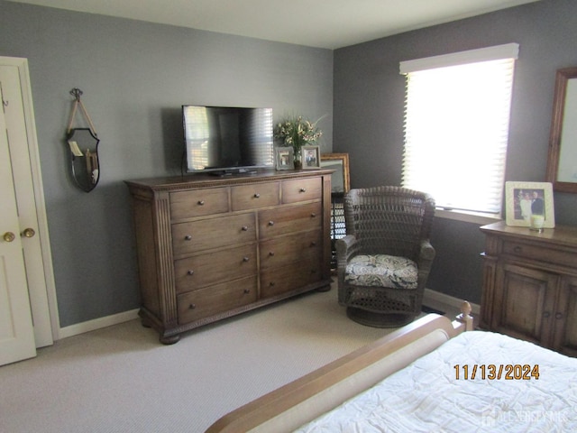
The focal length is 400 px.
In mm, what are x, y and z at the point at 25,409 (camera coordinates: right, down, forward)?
(-1555, 1145, 2346)

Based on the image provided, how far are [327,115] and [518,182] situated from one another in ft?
7.43

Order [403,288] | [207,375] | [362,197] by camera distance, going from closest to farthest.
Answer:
[207,375] → [403,288] → [362,197]

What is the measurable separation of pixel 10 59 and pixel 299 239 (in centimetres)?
259

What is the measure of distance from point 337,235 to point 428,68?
6.09 ft

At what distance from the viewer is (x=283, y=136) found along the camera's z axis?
411 centimetres

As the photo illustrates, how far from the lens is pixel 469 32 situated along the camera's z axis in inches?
128

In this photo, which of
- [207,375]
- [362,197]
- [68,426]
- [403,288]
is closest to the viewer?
[68,426]

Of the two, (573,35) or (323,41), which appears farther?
(323,41)

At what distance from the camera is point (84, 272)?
10.5ft

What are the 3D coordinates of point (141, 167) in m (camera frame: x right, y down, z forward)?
(-1.24, -0.41, 3.34)

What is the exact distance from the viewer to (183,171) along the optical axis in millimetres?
3541

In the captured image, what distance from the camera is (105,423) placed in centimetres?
223

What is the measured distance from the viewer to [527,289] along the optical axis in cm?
264

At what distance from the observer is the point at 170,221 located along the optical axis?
2928mm

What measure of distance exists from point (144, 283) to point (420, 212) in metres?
2.44

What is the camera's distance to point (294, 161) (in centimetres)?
399

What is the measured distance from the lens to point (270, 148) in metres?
3.78

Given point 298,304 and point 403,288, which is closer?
point 403,288

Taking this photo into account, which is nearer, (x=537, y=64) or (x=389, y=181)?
(x=537, y=64)

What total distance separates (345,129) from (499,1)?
191cm

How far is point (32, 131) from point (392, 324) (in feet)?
10.2

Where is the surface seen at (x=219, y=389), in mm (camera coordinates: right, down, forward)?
(-437, 1095, 2514)
